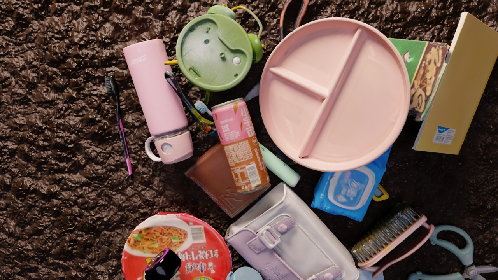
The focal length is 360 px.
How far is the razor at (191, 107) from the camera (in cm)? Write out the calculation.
Opposite edges: (165, 72), (216, 135)
Actual size across the view ~ 13.3 cm
Size in the image = sqrt((216 - 165)**2 + (135 - 72)**2) = 81 px
Depth = focal length * actual size / size in the image = 360 * 13.3 / 81 = 59.1 cm
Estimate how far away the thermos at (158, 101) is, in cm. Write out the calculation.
Opposite edges: (145, 41), (173, 163)
Actual size across the view ~ 20.9 cm
Size in the image = sqrt((173 - 145)**2 + (163 - 41)**2) = 125 px
Depth = focal length * actual size / size in the image = 360 * 20.9 / 125 = 60.2 cm
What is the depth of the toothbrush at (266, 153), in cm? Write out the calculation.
Opposite edges: (196, 100), (297, 183)
Actual size across the view ~ 22.6 cm
Size in the image = sqrt((297 - 196)**2 + (183 - 100)**2) = 131 px
Depth = focal length * actual size / size in the image = 360 * 22.6 / 131 = 62.1 cm
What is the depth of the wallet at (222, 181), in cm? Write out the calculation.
Opposite edges: (201, 155), (251, 202)
Actual size across the view ~ 12.2 cm
Size in the image = sqrt((251 - 201)**2 + (202 - 155)**2) = 69 px
Depth = focal length * actual size / size in the image = 360 * 12.2 / 69 = 63.7 cm
